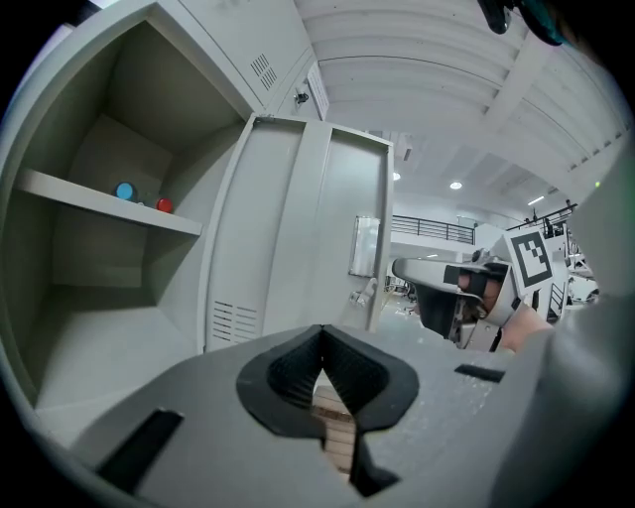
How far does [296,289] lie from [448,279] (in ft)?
0.589

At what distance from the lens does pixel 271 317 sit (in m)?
0.187

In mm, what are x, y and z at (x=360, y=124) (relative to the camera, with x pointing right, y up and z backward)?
(453, 1389, -1304)

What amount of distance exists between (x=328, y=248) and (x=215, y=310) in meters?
0.195

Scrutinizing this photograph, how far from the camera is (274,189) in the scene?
0.205 metres

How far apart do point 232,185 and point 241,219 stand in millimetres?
60

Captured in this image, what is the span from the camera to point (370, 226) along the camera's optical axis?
21.8 cm

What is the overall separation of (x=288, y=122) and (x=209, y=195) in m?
0.186

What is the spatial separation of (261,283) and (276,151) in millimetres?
206

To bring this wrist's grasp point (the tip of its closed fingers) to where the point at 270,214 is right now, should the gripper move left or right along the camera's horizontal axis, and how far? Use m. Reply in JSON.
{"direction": "left", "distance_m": 0.077}

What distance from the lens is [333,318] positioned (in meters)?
0.208

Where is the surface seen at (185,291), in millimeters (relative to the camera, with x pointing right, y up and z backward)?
(-243, -71, -214)

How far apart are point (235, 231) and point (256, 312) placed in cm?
12.0

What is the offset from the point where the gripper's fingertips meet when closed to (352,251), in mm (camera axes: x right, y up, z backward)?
(42, 54, -106)

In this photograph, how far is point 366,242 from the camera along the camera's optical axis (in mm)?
216

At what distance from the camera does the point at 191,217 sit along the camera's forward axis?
229 millimetres

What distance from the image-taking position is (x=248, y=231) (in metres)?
0.201

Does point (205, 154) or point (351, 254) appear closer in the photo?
point (351, 254)

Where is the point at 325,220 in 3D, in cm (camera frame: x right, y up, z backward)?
(1.0, 4.6, -21.4)

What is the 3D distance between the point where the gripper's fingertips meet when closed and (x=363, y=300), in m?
0.115

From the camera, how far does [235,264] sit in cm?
19.8

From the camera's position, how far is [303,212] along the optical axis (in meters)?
0.201

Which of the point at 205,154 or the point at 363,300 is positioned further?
the point at 205,154

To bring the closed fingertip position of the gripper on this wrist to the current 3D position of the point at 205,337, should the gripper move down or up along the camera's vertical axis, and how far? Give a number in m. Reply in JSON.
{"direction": "down", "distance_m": 0.078}
